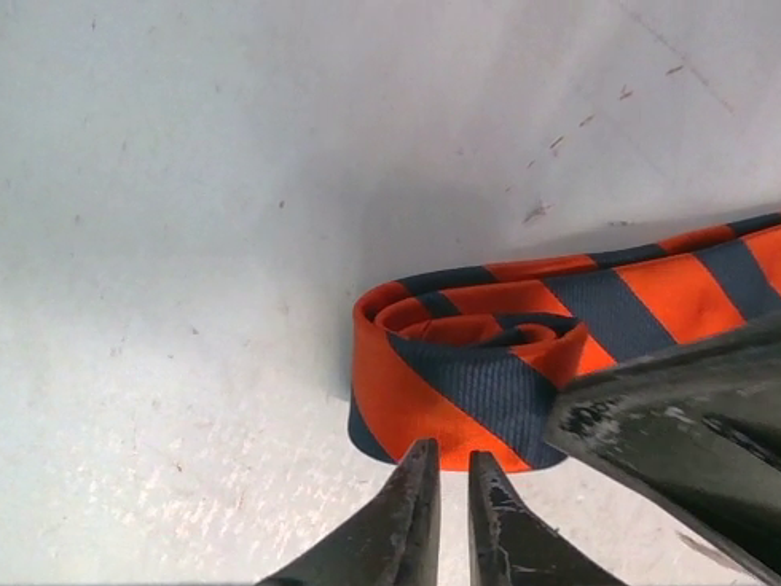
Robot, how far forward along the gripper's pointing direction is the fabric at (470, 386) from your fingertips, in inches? 0.6
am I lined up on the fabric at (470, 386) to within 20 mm yes
